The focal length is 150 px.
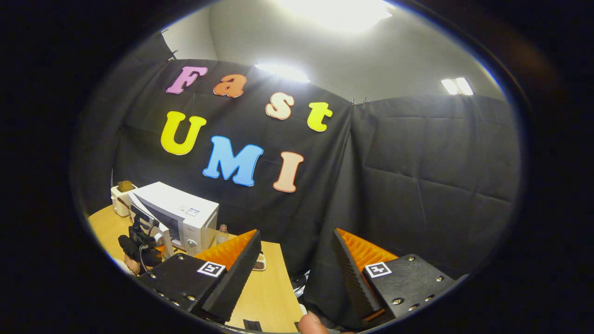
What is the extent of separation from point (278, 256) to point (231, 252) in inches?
29.79

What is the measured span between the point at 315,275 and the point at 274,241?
40.4cm

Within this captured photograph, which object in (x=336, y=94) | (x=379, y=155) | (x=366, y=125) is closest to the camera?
(x=379, y=155)

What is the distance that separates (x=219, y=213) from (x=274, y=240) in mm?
440

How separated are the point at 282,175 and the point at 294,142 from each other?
26.3cm

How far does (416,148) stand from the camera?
0.56 meters

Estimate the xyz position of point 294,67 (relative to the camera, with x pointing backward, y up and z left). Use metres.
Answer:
(-2.067, 2.098, 0.043)

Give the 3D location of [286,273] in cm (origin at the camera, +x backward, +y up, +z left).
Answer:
(-54.8, -56.3, 5.4)

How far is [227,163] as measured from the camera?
82.9 cm

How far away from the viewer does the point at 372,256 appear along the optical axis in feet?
0.28

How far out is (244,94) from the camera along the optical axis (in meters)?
0.84

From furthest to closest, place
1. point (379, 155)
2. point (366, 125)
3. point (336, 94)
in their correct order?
point (336, 94)
point (366, 125)
point (379, 155)

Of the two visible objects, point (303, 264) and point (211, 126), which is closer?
point (211, 126)

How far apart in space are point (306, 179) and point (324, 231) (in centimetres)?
41.0

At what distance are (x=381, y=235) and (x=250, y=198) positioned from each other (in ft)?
2.57

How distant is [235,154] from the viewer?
2.775 feet

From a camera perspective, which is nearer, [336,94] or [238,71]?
[238,71]

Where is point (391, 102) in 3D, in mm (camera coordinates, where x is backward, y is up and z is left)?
(-784, 541, -659)

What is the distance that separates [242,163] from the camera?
0.86m

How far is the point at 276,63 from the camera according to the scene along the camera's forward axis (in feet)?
6.62

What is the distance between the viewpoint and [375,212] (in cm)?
65.8

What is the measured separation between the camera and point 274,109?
921mm

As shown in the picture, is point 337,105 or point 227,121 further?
point 337,105
